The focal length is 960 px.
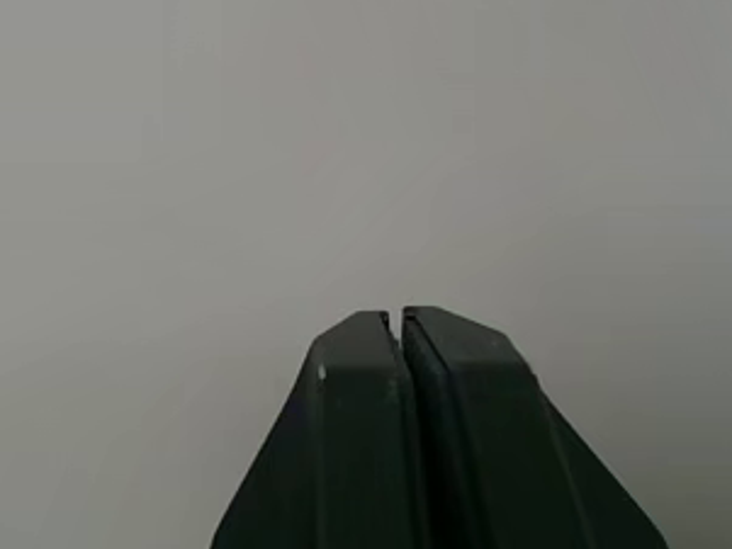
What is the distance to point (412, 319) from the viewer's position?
9.1 cm

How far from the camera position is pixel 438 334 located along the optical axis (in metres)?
0.084

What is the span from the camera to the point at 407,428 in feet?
0.235

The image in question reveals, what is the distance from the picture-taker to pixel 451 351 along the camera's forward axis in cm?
7.9

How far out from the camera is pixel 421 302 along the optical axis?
116 millimetres

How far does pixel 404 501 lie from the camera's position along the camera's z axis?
0.065m
